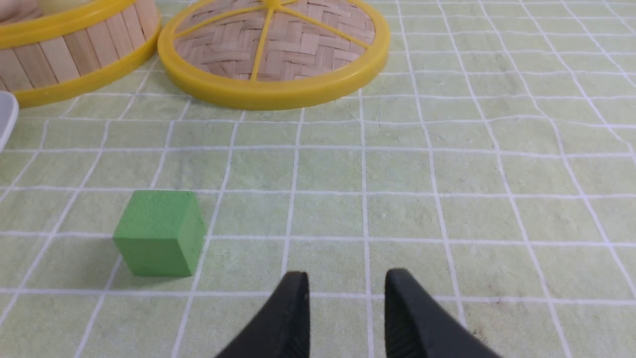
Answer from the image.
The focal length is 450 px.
Query: Tell me if the green cube would slide into a 100 millimeters opening without touching the sides. Answer yes or no.
Result: yes
